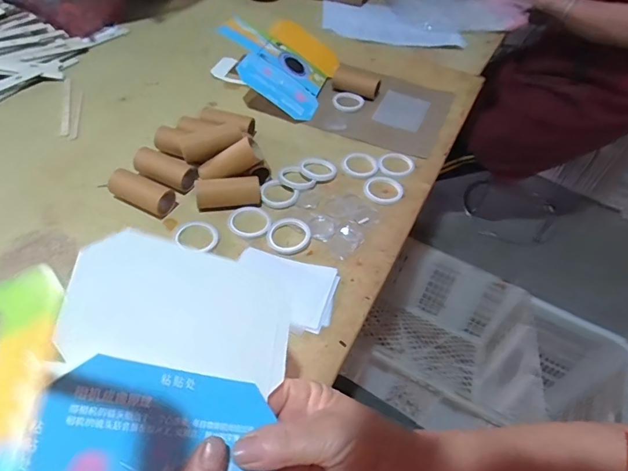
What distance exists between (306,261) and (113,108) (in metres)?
0.383

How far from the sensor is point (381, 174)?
561 mm

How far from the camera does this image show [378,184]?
55.0 centimetres

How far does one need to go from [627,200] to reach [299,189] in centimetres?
178.0

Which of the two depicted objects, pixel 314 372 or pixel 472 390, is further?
pixel 472 390

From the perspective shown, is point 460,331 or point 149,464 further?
point 460,331

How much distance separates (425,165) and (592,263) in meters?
1.427

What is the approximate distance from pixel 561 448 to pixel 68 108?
2.238ft

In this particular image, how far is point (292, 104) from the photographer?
63.4cm

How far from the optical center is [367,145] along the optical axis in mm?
614

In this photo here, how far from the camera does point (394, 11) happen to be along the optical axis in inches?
39.25

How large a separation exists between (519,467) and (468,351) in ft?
2.589

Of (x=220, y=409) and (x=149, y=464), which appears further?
(x=220, y=409)

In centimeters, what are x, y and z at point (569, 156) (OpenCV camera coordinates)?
(76.2, -23.7, 134.0)

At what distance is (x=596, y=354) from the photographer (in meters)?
1.007

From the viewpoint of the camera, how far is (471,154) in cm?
133.0

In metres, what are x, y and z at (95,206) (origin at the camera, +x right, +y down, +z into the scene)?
(-0.250, -0.033, 0.481)

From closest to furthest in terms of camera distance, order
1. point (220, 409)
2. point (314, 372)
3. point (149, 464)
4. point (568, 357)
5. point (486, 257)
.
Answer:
point (149, 464)
point (220, 409)
point (314, 372)
point (568, 357)
point (486, 257)

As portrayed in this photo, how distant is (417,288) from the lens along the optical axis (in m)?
1.089

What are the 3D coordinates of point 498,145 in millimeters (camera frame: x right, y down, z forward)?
(536, -263, 1290)

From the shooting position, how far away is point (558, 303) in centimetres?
164.0

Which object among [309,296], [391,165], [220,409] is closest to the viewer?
[220,409]

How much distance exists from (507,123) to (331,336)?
3.419 ft
